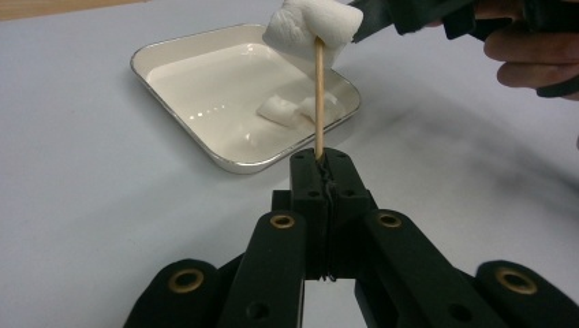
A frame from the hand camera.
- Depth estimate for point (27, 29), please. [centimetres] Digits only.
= 25.4
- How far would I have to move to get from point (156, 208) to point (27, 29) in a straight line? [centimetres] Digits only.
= 21.9
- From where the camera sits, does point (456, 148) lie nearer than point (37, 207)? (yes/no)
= No.
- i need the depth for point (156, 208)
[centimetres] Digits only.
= 17.5
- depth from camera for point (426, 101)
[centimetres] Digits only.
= 31.2
